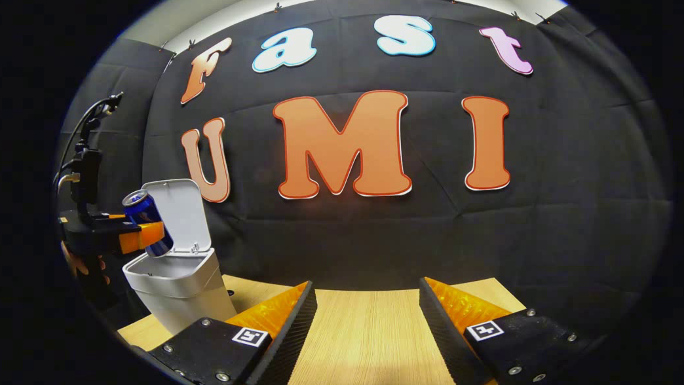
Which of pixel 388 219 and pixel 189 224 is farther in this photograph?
pixel 388 219

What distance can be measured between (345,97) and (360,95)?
37mm

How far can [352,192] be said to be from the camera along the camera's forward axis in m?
0.510

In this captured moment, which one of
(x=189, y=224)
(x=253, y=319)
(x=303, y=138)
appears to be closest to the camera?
(x=253, y=319)

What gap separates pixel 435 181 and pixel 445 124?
164 millimetres

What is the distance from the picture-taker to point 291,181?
53.1 centimetres

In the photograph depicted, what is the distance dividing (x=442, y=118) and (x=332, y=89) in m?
0.293

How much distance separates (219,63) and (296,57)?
1.148 ft

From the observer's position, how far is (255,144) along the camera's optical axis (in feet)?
1.778

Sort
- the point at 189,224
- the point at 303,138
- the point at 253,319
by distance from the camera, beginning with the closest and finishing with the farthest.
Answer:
the point at 253,319, the point at 189,224, the point at 303,138

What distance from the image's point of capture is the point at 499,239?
1.555ft

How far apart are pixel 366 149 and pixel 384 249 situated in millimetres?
298

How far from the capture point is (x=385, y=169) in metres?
0.482

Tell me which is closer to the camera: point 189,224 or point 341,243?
point 189,224

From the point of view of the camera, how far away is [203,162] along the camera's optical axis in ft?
1.958

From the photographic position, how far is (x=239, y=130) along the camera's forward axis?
1.800 feet

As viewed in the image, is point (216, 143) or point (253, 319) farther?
point (216, 143)

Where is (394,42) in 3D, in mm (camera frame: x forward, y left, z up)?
(439, -138, 490)

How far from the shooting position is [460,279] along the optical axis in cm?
52.4

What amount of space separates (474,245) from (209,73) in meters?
1.134

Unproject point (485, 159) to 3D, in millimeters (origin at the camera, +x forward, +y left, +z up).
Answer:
(441, -365, 98)

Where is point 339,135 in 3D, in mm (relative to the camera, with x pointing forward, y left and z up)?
(489, 9, 157)

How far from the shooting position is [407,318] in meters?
0.427
